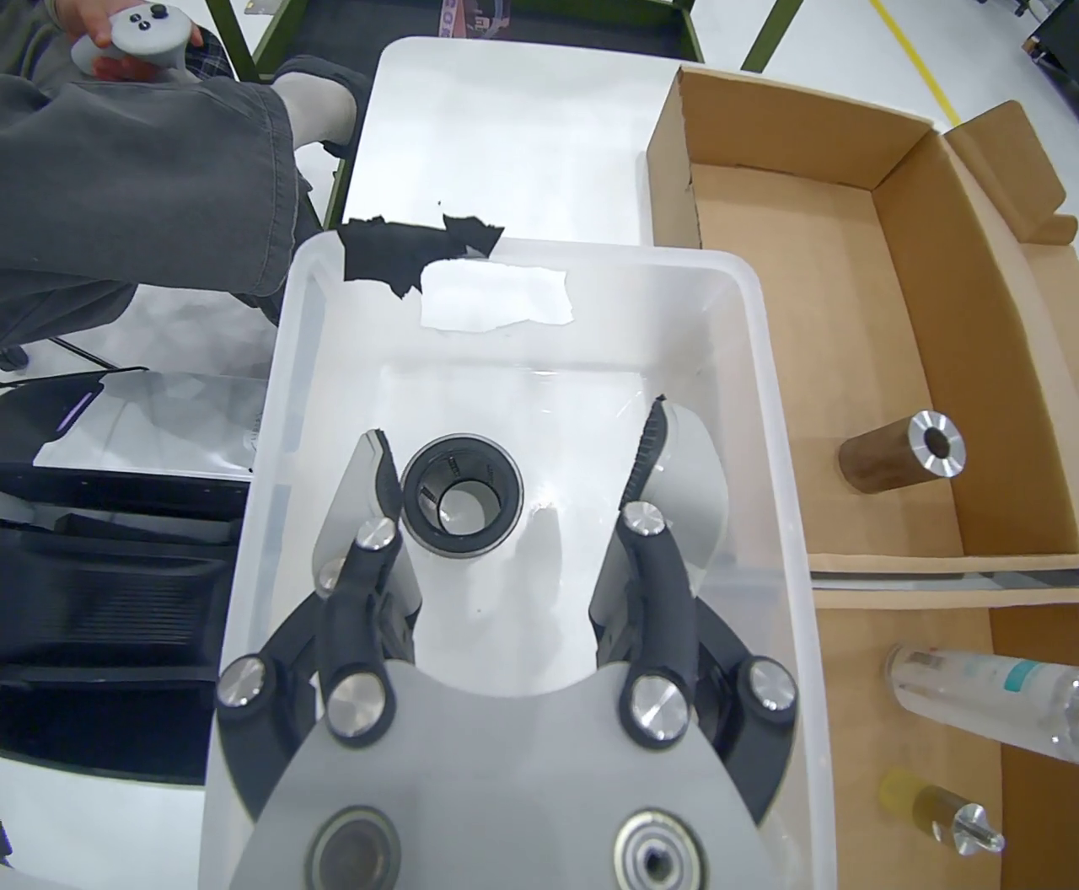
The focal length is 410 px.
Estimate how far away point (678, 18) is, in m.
0.658
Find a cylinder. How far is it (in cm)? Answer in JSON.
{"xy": [903, 452], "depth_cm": 20.8}
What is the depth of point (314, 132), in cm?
42.3
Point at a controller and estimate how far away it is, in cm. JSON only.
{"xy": [126, 40], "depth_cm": 29.5}
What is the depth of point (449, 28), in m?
0.558
